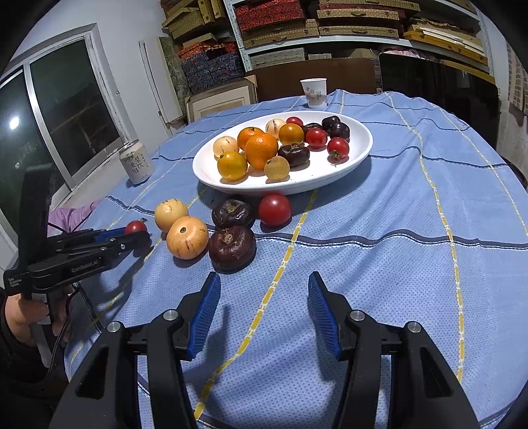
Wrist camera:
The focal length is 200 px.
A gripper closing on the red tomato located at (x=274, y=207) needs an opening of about 3 cm.
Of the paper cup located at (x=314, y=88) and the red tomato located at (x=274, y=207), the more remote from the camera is the paper cup.
